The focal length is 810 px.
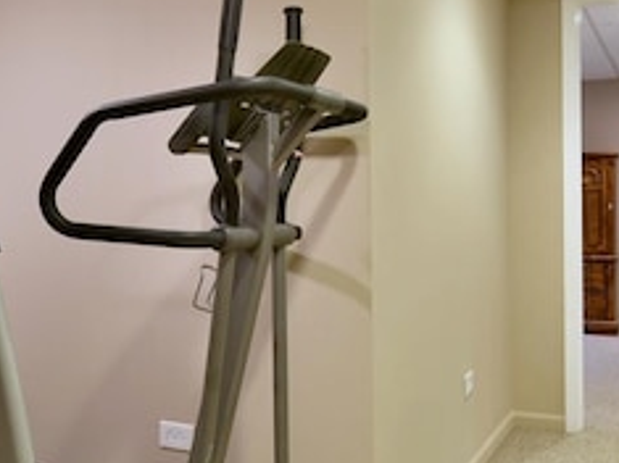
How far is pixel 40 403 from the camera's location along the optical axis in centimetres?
300

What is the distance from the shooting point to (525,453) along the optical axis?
3.95 meters

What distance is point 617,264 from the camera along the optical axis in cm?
792

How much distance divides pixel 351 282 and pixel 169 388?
0.75m

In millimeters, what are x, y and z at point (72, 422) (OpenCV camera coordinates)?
(-857, 688, 2941)

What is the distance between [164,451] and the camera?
9.08 feet

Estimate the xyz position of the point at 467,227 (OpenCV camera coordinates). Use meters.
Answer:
(0.70, -0.02, 3.56)

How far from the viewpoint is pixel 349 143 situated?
2.51 meters

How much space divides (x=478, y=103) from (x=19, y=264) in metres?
2.11

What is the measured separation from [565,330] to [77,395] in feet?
8.46

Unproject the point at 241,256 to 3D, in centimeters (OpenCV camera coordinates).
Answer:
(-18, 7, 215)

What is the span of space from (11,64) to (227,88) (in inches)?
63.1

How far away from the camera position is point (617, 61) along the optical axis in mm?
6906

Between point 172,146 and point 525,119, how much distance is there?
2.71 meters

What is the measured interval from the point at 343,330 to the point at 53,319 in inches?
45.0

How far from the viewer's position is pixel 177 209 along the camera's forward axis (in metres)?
2.74

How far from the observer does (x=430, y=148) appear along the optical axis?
3055mm

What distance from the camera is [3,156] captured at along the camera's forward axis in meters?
3.07
